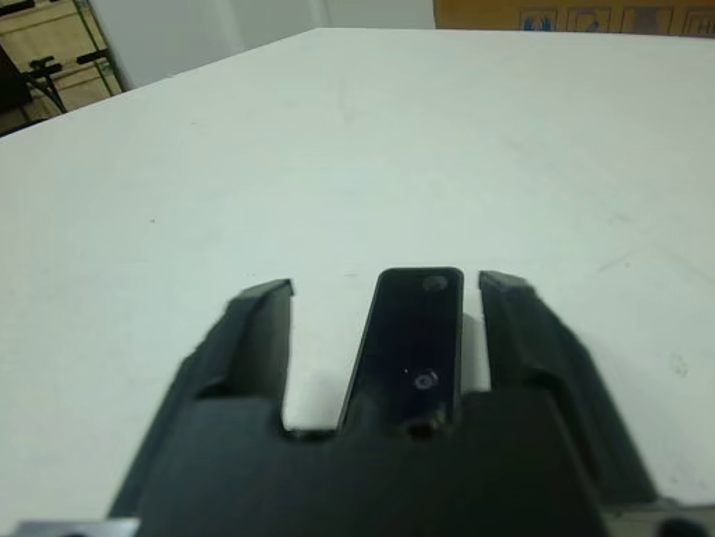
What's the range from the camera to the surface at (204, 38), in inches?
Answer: It's 101.4 in away.
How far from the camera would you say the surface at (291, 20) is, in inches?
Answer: Around 108.8 in.
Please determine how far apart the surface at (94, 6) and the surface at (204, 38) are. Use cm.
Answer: Estimated: 54.9 cm.
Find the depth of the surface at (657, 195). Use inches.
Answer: Estimated at 6.4 in.
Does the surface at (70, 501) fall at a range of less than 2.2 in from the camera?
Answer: no
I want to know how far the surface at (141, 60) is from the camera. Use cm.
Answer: About 247.0 cm from the camera.
